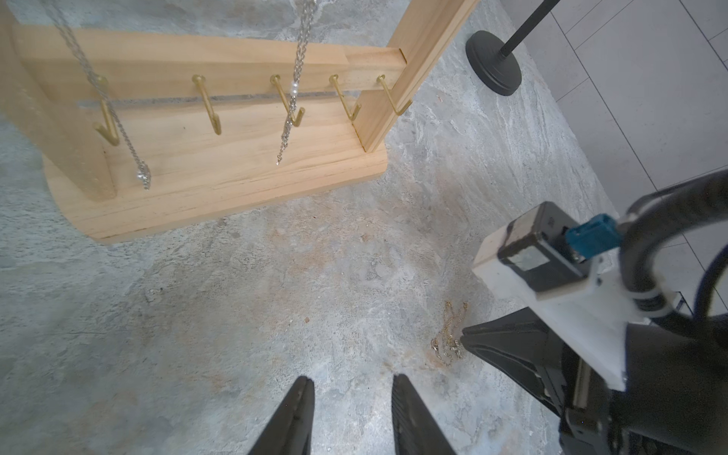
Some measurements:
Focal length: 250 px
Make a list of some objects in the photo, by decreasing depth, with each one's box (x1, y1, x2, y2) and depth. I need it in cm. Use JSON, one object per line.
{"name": "black round stand base", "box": [466, 30, 522, 96], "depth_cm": 41.9}
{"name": "wooden jewelry stand", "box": [0, 0, 477, 243], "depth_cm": 19.1}

